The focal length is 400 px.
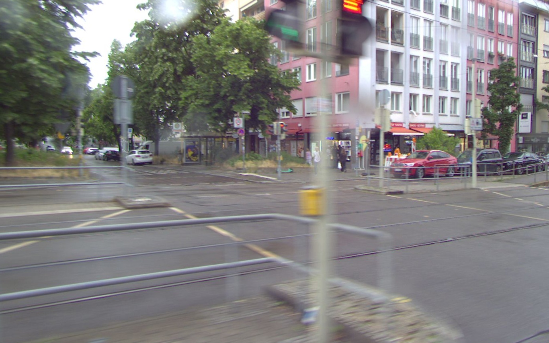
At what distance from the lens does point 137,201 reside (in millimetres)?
9860

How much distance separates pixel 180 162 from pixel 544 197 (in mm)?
27536

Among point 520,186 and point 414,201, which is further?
point 520,186

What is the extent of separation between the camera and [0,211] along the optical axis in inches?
334

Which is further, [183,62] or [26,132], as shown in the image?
[183,62]

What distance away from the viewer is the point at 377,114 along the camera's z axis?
49.0 feet

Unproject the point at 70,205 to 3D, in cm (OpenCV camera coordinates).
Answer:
(-477, 76, 946)

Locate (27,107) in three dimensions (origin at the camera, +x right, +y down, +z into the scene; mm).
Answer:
(-11194, -2817, 18112)

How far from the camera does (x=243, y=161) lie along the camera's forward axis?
1029 inches

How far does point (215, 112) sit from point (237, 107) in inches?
68.9

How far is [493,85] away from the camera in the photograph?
32.3 m

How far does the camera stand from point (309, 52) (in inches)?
113

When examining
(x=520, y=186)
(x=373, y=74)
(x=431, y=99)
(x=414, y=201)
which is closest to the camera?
(x=414, y=201)

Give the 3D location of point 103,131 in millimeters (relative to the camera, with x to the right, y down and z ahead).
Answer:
(-30779, -6869, 71711)

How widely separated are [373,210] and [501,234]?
10.2 feet

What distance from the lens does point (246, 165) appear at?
25.2 meters

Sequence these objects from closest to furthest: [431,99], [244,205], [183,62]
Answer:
[244,205] → [431,99] → [183,62]

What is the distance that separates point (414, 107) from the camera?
104 ft

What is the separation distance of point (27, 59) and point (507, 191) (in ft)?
62.7

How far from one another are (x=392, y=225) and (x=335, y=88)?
5.73m

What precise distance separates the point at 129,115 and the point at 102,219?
3532 millimetres

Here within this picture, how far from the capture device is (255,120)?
91.2ft
